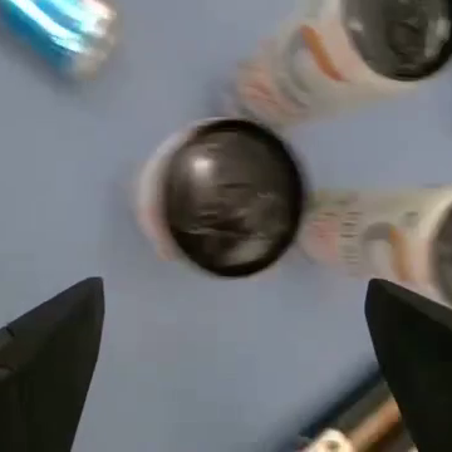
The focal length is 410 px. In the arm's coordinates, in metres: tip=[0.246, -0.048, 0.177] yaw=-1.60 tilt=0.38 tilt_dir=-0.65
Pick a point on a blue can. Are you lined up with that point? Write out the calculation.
Blue can: pixel (67, 26)
Spot straight below the gripper: (161, 242)
Error right in the picture ≈ -0.056 m
Error up in the picture ≈ 0.120 m
Picture right, in the arm's axes = (cos(yaw), sin(yaw)) = (cos(-1.60), sin(-1.60)) = (-0.029, -1.000)
Picture up, in the arm's axes = (-sin(yaw), cos(yaw)) = (1.000, -0.029)
Move = error right × picture right + error up × picture up = -0.056 × (-0.029, -1.000) + 0.120 × (1.000, -0.029) = (0.122, 0.053) m
Goal = tip + move = (0.246, -0.048) + (0.122, 0.053) = (0.368, 0.005) m
Length of the move = √(0.122² + 0.053²) = 0.133 m
Lined up (within 0.02 m)? 0.133 ≥ 0.02, so no
